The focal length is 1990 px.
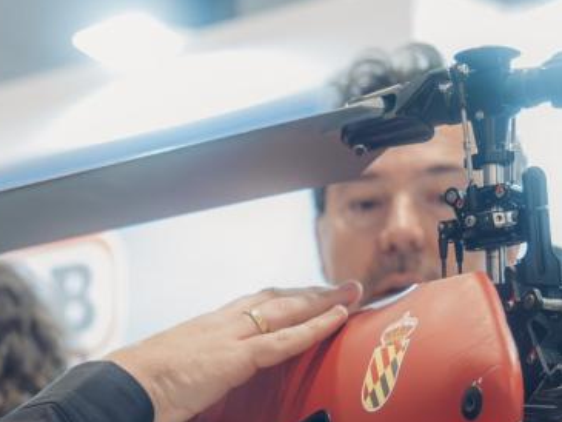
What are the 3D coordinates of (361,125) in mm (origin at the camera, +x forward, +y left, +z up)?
(2057, -82, 88)

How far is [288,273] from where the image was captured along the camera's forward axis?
4.51 meters

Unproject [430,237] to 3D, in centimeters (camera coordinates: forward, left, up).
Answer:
(316, -24, -4)

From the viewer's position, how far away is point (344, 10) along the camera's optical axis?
4.52m

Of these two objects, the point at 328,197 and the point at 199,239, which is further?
the point at 199,239

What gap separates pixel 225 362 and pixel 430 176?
1236mm

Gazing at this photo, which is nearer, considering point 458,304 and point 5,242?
point 458,304

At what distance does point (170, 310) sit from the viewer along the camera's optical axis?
4833mm

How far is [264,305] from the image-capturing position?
6.89ft

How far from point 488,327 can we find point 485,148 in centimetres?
22

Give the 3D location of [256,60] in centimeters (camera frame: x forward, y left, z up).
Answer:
(473, 6, 36)

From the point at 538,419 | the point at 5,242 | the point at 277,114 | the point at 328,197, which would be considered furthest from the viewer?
the point at 277,114

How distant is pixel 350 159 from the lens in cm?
219

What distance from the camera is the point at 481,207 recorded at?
6.48 feet

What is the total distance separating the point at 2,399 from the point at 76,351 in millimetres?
1169

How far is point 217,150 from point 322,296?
0.19m

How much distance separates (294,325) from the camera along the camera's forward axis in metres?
2.08

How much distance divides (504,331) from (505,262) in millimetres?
145

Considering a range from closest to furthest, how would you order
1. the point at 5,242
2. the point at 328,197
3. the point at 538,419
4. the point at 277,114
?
the point at 538,419 → the point at 5,242 → the point at 328,197 → the point at 277,114

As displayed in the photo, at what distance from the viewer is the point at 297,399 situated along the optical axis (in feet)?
6.86

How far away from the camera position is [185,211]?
2431mm

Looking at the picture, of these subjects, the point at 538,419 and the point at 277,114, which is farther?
the point at 277,114

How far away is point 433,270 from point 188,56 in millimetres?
1932
